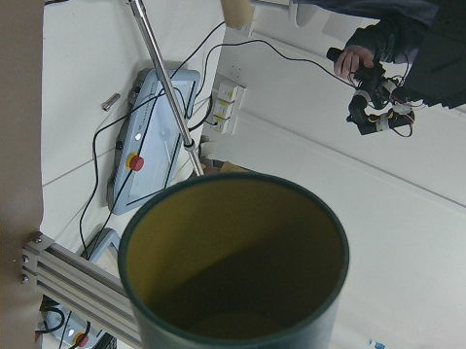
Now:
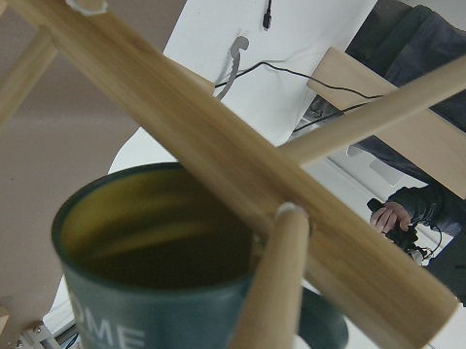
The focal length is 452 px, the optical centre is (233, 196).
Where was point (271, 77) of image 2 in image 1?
out of view
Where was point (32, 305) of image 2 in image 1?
[22, 213]
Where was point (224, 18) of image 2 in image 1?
out of view
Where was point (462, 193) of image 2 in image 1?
out of view
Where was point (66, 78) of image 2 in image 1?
out of view
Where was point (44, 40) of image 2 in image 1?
out of view
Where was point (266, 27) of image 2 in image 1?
out of view
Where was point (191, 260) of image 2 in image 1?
out of view
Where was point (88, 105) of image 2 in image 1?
out of view
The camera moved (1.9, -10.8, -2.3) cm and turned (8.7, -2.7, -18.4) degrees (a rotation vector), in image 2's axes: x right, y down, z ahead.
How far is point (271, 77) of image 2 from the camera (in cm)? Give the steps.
Same point in image 1: out of view, so can't triangulate
Estimated depth ≈ 84.0 cm
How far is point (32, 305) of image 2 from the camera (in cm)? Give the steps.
Same point in image 1: (22, 213)
Lens distortion: small
With the camera's turn undone = (22, 213) rotated by (-8.7, 2.7, 18.4) degrees = (40, 217)
Shift in y = 217 − 305 = -88 px
Pixels from centre = 217 − 196 = 21 px
Depth = (focal length × move down − pixels from centre × move ahead) / shift = (452 × (-10.8) − 21 × (-2.3)) / (-88) = (-4881.6 − (-48.3)) / (-88) = -4833.3 / (-88) = 54.9 cm
